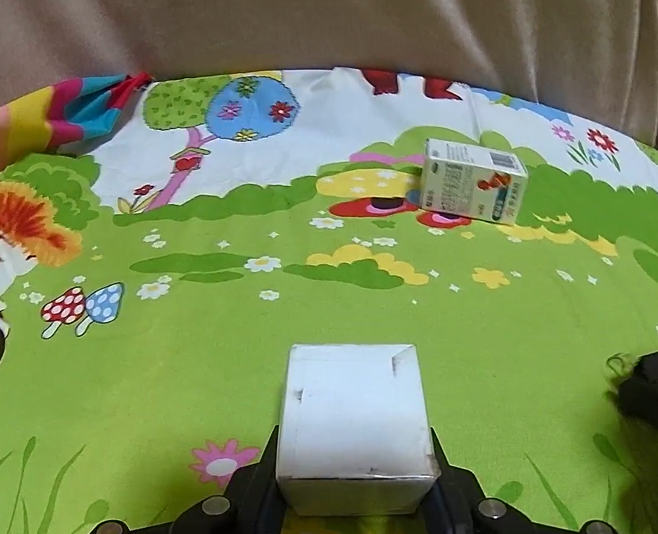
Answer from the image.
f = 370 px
Measured from the camera, the closer of point x=477, y=63 and point x=434, y=388 is point x=434, y=388.
Measured from the camera, the closer of point x=509, y=53 and point x=249, y=527 is point x=249, y=527.
Measured from the camera, the closer of point x=242, y=205 and point x=325, y=120 is point x=242, y=205.
The range from the camera to point x=648, y=219 is 25.7 cm.
Point x=648, y=219 and point x=477, y=63 are 23.4 cm apart.
In the real scene, point x=509, y=53 and point x=242, y=205 are separated by 31.8 cm, point to point.
